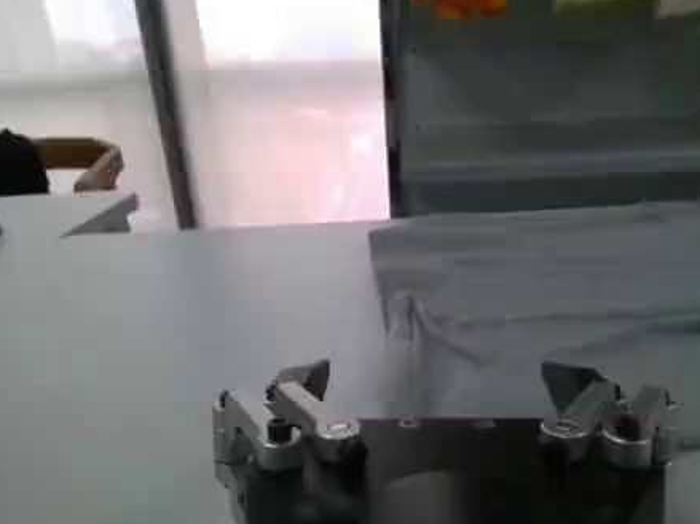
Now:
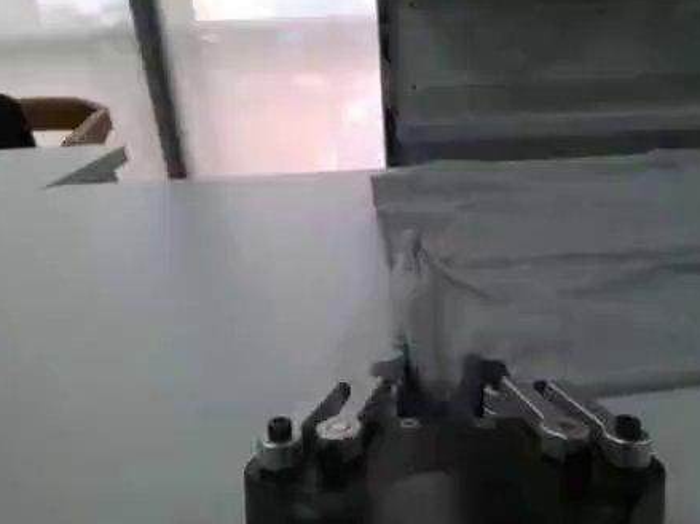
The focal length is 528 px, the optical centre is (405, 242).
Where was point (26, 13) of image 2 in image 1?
[42, 51]
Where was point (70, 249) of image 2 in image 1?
[84, 302]
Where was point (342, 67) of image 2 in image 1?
[348, 106]
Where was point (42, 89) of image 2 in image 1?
[55, 128]
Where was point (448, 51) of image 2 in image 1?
[451, 93]
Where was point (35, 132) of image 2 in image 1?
[49, 171]
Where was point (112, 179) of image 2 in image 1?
[125, 227]
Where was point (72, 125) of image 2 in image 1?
[85, 164]
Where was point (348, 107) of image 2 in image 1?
[353, 146]
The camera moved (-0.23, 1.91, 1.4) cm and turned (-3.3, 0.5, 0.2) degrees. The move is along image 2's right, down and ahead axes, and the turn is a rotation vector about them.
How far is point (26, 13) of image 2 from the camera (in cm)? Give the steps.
In image 1: (42, 51)
Lens distortion: small
With the camera's turn undone = (42, 51) rotated by (3.3, -0.5, -0.2) degrees = (26, 16)
Disparity in y = 16 - 13 = 3 px, too small to triangulate
Depth by eye ≈ 152.3 cm
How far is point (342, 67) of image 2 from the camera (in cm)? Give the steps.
In image 1: (348, 106)
Lens distortion: small
With the camera's turn undone = (348, 106) rotated by (3.3, -0.5, -0.2) degrees = (342, 73)
Disparity in y = 73 - 67 = 6 px, too small to triangulate
Depth by eye ≈ 153.9 cm
